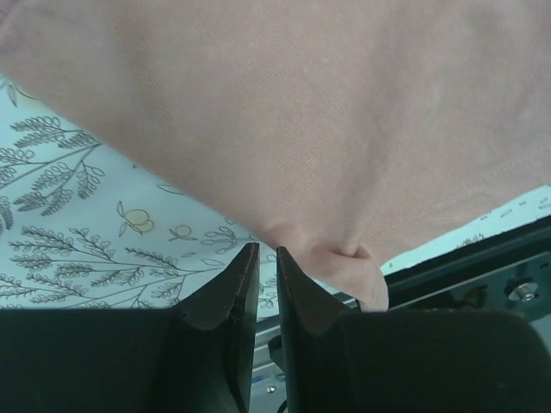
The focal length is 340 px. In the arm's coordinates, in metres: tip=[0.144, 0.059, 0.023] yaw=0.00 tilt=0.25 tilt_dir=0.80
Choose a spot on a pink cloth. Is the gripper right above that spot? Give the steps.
Pink cloth: at (353, 128)
Spot straight below the gripper: (261, 233)
Offset right in the picture ≈ 0.037 m
Offset up in the picture ≈ 0.049 m
Picture right, in the arm's axes = (cos(yaw), sin(yaw)) = (cos(0.00), sin(0.00)) = (1.000, 0.000)
Picture up, in the arm's axes = (-sin(yaw), cos(yaw)) = (0.000, 1.000)
Move = offset right × picture right + offset up × picture up = 0.037 × (1.000, 0.000) + 0.049 × (0.000, 1.000) = (0.037, 0.049) m
Target = tip + move = (0.144, 0.059) + (0.037, 0.049) = (0.181, 0.108) m
Distance to move = √(0.037² + 0.049²) = 0.061 m
Lined up (within 0.02 m)? 0.061 ≥ 0.02, so no
